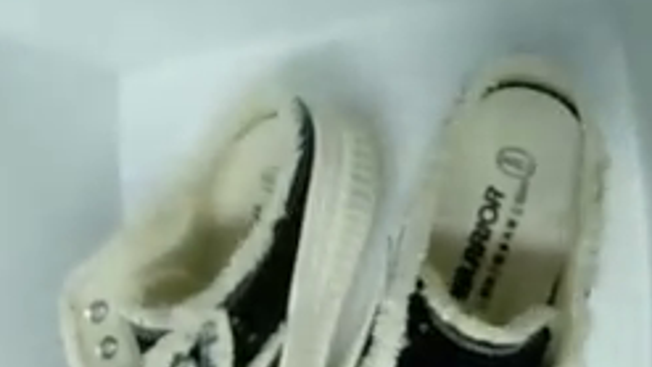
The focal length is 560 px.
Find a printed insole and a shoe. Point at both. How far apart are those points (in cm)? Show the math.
Printed insole: pixel (225, 207), depth ≈ 27.3 cm
Shoe: pixel (196, 320), depth ≈ 19.3 cm
Offset in the image plane ≈ 4.3 cm
Depth offset = 27.3 - 19.3 = 8.0 cm
Total distance = sqrt(offset in the image plane^2 + depth offset^2) = sqrt(4.3^2 + 8.0^2) = 9.1 cm
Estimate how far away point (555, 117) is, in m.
0.217
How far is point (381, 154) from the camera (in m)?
0.275
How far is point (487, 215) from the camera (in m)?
0.237
